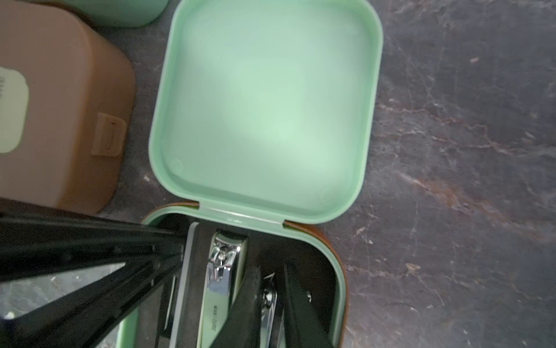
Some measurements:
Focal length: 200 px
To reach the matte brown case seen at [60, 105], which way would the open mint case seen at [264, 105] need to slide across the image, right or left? left
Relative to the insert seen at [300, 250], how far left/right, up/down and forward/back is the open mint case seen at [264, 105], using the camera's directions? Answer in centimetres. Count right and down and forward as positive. -2.0, -7.4, 0.1
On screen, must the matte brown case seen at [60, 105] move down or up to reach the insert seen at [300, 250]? down
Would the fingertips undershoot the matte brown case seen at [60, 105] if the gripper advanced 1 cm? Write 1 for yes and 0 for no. 1
